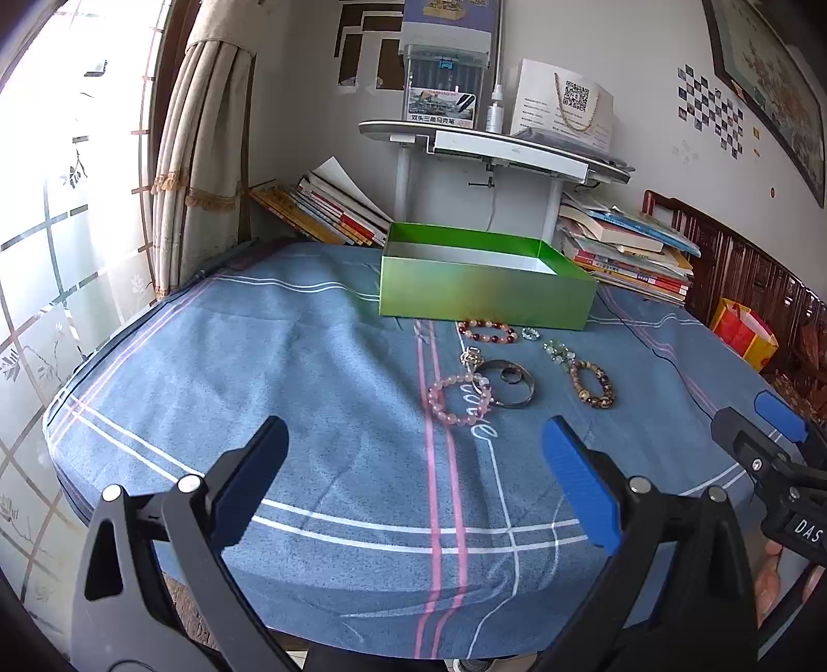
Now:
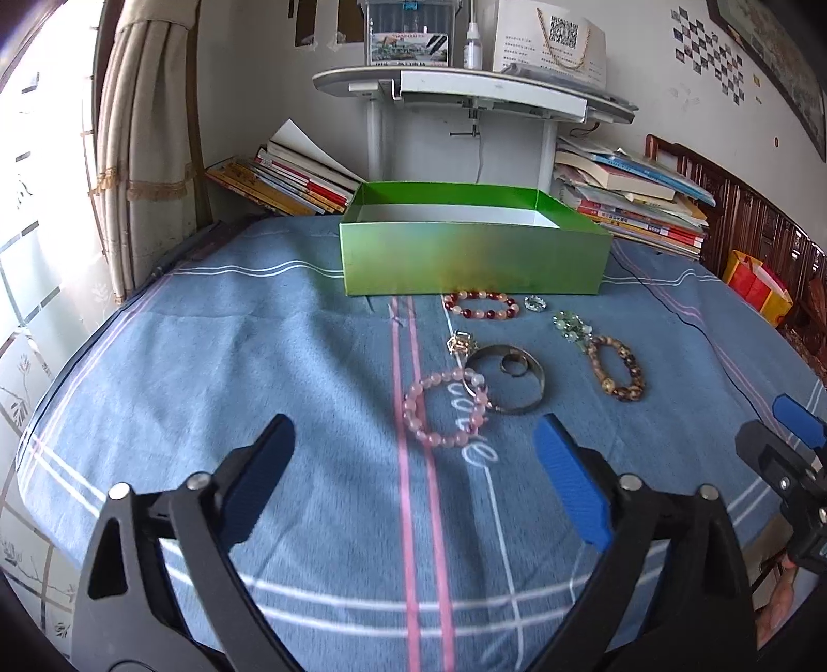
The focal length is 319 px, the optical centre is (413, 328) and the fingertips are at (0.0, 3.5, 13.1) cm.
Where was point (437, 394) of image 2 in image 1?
[453, 390]
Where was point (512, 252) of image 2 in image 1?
[516, 292]
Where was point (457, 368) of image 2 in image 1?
[468, 374]
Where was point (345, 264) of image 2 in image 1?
[381, 290]
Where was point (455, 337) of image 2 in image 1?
[467, 351]
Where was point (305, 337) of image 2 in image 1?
[348, 342]
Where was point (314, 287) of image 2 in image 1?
[352, 305]
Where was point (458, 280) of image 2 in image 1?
[470, 311]
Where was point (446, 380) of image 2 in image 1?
[460, 381]
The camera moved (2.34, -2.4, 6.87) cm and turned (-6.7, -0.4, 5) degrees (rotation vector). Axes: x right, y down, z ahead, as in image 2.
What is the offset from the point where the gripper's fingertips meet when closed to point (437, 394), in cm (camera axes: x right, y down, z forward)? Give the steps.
In image 1: (453, 390)
Lens distortion: small
Corrected for the turn = (453, 390) rotated by (6.7, 0.4, -5) degrees = (458, 348)
Parallax in y = 348 - 394 = -46 px
Pixels from centre = 348 - 328 = 20 px
Depth = (focal length * move down - pixels from centre * move ahead) / parallax = (319 * (-2.4) - 20 * 6.87) / (-46) = (-765.6 - 137.4) / (-46) = -903 / (-46) = 19.6 cm
Right of the camera = (x - centre x) * depth / focal length = (437 - 413) * 19.6 / 319 = 1.5 cm
Down from the camera = (y - centre y) * depth / focal length = (394 - 328) * 19.6 / 319 = 4.1 cm
From the fingertips = (right, down, depth) - fingertips = (1.5, 4.1, 19.6) - (0.0, 3.5, 13.1) = (1.5, 0.6, 6.5) cm
Between the fingers? no
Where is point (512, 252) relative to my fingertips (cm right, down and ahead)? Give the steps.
In image 1: (516, 292)
Lens distortion: small
Corrected for the turn = (516, 292) rotated by (6.7, 0.4, -5) degrees = (516, 244)
Parallax in y = 244 - 252 = -8 px, too small to triangulate
Depth: about 28.0 cm
Right of the camera: about 9.3 cm
Down from the camera: about -7.1 cm
From the fingertips = (right, down, depth) - fingertips = (9.3, -7.1, 28.0) - (0.0, 3.5, 13.1) = (9.3, -10.6, 14.9) cm
Between the fingers? no
